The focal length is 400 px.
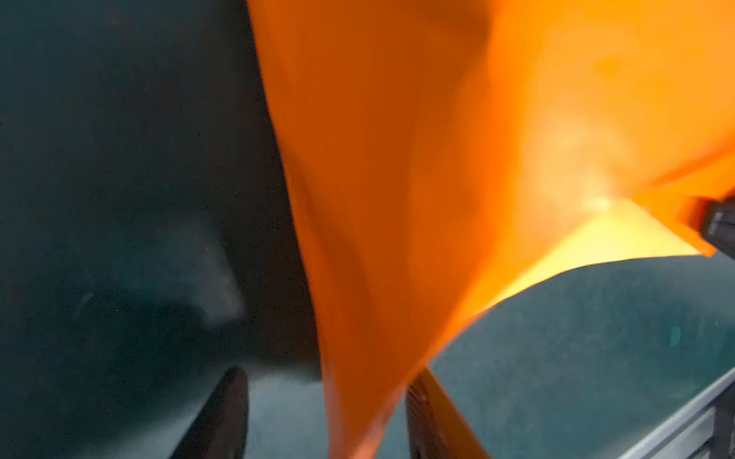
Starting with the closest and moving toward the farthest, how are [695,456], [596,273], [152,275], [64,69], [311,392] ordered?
1. [64,69]
2. [152,275]
3. [311,392]
4. [596,273]
5. [695,456]

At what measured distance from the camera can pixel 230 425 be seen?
3.21 inches

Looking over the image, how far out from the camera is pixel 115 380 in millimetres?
94

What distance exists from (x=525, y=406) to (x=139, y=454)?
150 mm

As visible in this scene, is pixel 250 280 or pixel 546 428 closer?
pixel 250 280

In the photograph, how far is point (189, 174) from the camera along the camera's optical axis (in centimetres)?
8.8

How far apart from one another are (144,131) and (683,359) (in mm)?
301

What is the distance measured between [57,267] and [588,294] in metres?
0.20

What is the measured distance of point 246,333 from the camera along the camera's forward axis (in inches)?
4.24

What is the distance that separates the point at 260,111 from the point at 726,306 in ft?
1.01

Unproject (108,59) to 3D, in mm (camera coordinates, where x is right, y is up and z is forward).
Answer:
(-53, 32, 74)

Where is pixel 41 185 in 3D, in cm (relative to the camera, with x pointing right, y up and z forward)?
(-6.5, 0.8, 7.4)

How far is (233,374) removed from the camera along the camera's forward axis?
93 mm

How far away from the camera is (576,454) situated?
22.2cm

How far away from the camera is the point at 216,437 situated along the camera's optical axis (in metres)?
0.07

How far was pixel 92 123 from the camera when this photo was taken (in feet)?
0.25

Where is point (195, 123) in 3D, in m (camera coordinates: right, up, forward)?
(-0.039, 0.023, 0.086)

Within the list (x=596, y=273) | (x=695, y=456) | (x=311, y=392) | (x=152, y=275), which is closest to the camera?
(x=152, y=275)

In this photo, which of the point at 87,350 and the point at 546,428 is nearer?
the point at 87,350

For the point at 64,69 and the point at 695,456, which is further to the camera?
the point at 695,456

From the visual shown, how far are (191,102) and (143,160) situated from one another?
0.62 inches

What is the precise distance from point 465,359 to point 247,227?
10.1cm

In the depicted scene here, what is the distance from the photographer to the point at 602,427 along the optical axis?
0.749ft
